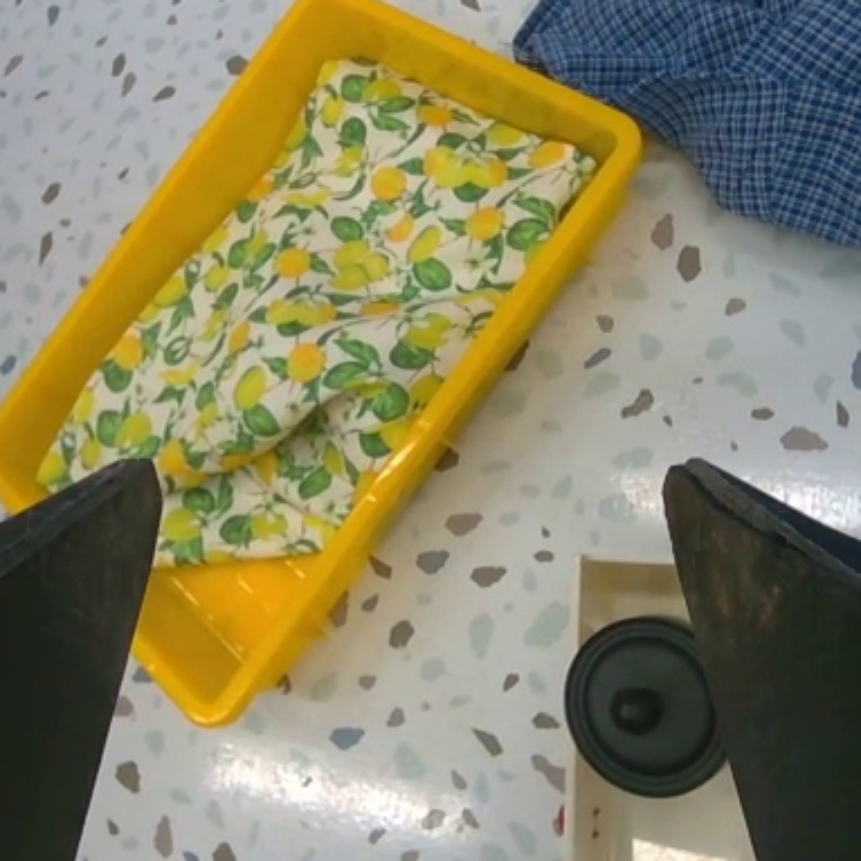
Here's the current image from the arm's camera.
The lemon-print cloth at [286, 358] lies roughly 32.4 cm from the fingertips.
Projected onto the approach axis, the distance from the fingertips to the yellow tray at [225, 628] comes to 12.5 cm.
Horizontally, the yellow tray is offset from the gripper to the left.
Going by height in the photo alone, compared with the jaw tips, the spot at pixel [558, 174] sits higher.
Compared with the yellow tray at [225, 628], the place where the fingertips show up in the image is higher.
